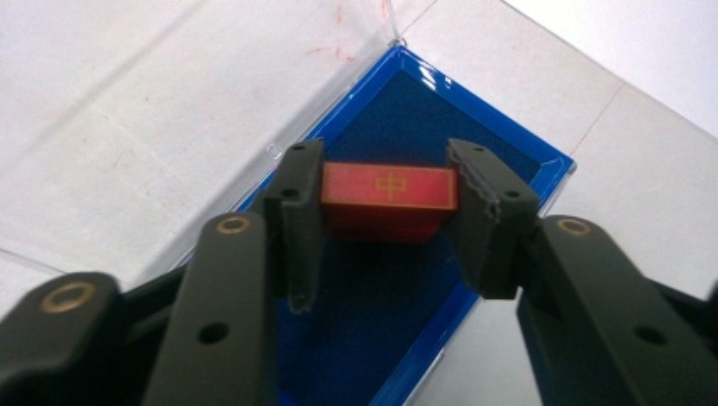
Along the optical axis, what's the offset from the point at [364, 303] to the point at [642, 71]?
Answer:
around 1.7 in
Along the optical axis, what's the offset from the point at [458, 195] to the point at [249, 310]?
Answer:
around -1.7 in
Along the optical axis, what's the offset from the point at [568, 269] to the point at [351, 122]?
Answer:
around 3.0 in
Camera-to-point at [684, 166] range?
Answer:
around 5.9 in
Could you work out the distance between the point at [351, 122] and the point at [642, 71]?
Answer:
around 5.3 in
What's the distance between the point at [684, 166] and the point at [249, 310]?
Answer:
around 7.1 in
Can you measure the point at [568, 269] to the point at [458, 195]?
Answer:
around 1.6 in
